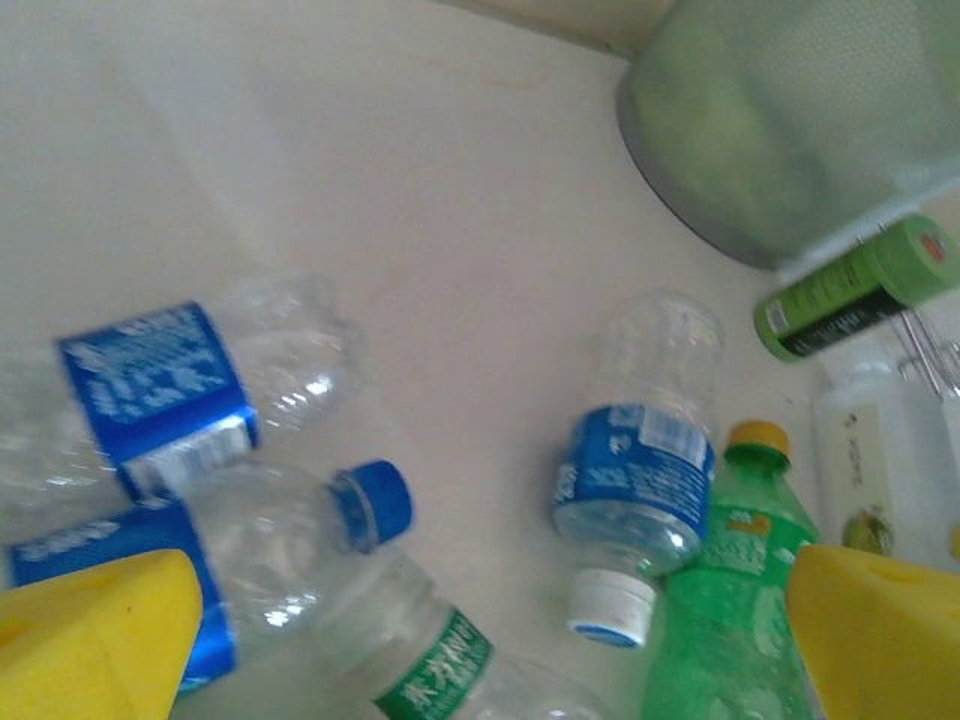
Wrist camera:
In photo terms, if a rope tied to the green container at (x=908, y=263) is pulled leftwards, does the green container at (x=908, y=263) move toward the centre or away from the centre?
Toward the centre.
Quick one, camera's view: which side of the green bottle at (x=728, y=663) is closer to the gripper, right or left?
Left.
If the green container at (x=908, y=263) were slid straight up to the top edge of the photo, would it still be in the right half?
Yes.
